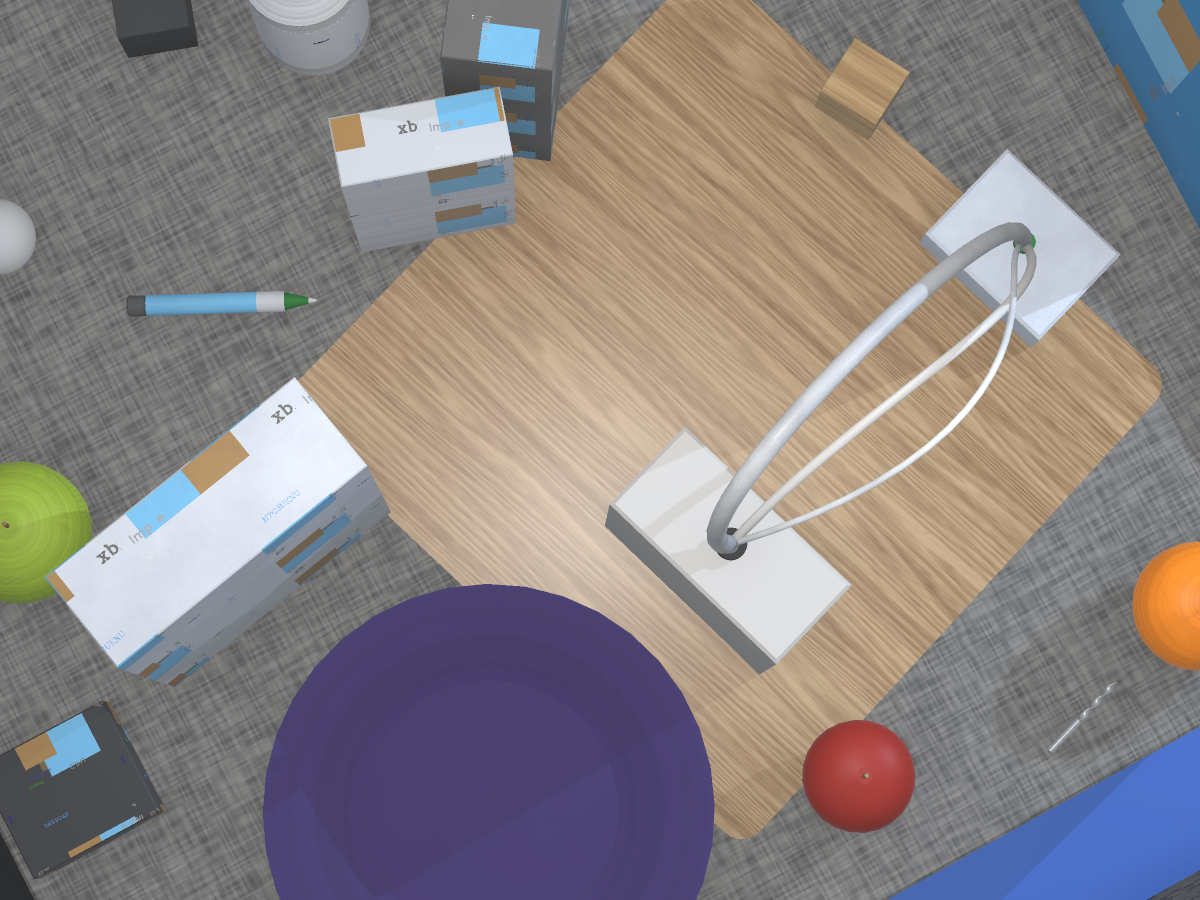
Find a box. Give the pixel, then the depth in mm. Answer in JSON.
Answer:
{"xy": [426, 169], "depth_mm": 1448}

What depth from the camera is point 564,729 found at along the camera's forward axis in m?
1.580

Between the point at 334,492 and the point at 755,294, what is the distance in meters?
0.348

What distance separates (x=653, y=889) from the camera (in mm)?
1561

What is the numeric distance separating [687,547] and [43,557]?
35.9 cm

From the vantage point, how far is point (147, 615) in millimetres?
1368

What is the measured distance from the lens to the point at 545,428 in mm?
1607

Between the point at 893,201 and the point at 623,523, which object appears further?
the point at 893,201

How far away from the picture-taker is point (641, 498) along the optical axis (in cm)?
148.4

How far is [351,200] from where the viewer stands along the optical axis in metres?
1.482

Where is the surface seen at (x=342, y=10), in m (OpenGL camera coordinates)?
(-0.144, 0.246, -1.534)

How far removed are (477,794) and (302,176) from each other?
37.8 centimetres

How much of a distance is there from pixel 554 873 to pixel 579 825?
3.1cm

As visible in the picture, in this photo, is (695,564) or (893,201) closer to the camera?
(695,564)

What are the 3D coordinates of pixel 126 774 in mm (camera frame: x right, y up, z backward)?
(-267, -183, -1546)

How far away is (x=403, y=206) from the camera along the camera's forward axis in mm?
1520

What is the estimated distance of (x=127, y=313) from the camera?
63.08 inches
